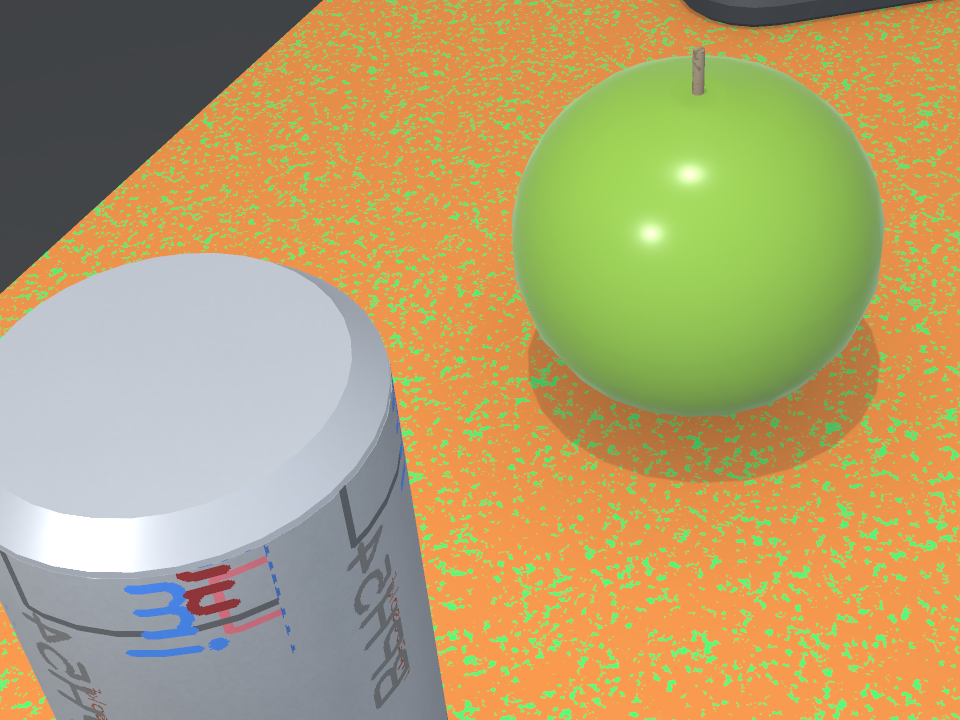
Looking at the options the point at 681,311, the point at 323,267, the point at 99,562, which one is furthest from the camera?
the point at 323,267

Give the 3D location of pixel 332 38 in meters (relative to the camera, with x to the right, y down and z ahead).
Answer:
(-0.048, -0.106, 0.492)

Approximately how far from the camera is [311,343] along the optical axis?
0.579 feet

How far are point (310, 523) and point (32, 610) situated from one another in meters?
0.03

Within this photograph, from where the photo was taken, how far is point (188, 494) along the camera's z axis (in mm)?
160

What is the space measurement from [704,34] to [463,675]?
0.25 m

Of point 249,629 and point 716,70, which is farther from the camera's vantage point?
point 716,70

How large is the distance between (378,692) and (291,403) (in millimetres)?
44

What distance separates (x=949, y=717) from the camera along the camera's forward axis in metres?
0.29

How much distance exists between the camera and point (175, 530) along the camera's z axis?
0.16m

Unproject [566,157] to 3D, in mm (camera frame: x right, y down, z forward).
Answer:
(18, -43, 316)

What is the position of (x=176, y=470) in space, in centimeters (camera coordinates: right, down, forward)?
(-3.3, 1.2, 16.3)

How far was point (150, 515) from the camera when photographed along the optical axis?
158mm

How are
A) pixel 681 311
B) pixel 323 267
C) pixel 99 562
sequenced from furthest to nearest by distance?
1. pixel 323 267
2. pixel 681 311
3. pixel 99 562

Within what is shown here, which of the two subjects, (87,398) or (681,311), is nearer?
(87,398)

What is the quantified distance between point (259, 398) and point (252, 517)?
0.053 feet

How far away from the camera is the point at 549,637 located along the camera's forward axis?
12.09 inches

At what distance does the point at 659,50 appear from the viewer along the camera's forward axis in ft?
1.54

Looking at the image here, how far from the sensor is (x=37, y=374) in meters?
0.18

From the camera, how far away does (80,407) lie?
171 mm

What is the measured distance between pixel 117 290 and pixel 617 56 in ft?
1.01

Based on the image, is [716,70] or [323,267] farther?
[323,267]

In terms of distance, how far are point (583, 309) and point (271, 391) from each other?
0.15 meters
